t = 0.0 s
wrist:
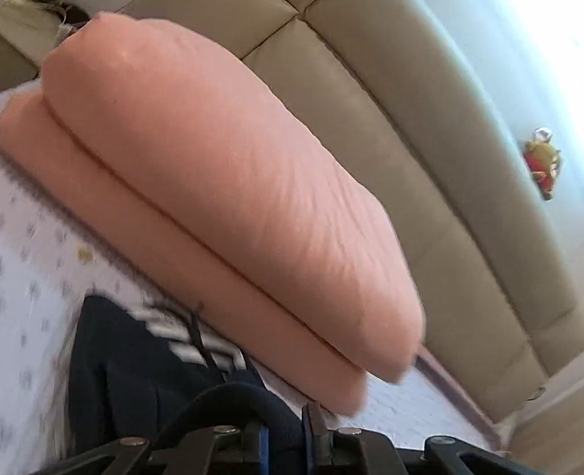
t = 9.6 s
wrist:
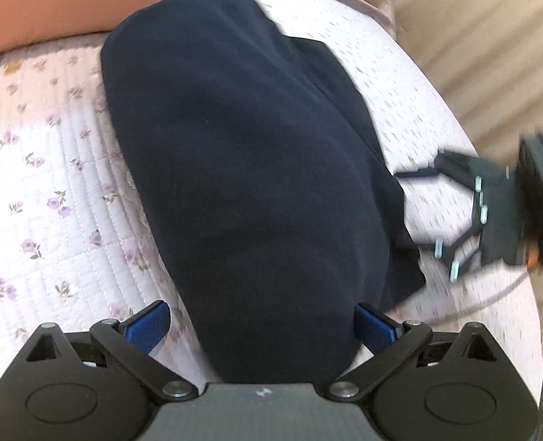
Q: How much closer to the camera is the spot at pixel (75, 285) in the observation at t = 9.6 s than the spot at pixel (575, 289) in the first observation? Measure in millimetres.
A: 1227
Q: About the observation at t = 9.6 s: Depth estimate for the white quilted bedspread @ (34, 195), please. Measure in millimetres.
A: 133
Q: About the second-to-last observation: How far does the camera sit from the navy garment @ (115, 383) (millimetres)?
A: 298
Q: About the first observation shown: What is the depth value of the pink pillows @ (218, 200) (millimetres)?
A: 416
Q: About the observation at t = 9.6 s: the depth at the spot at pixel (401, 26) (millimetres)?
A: 1325
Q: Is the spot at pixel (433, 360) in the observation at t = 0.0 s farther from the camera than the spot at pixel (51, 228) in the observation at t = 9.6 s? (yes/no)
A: yes
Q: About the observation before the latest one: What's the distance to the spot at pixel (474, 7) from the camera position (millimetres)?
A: 1019
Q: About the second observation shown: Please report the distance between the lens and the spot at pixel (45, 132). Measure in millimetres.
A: 150
